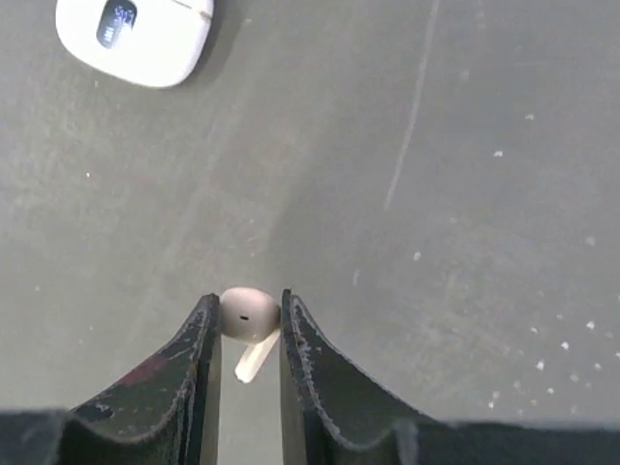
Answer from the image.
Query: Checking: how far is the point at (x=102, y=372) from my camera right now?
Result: 0.225 metres.
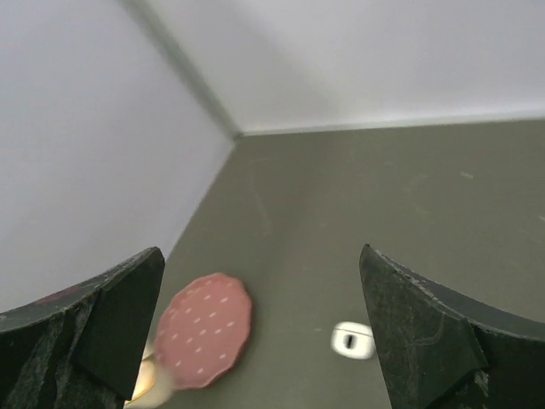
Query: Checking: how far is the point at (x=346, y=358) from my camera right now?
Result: 0.469 metres.
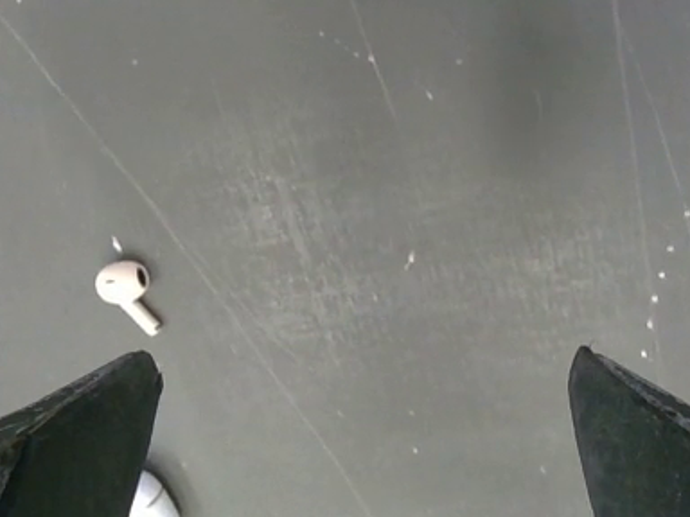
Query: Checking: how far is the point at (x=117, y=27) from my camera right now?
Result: 0.236 metres.
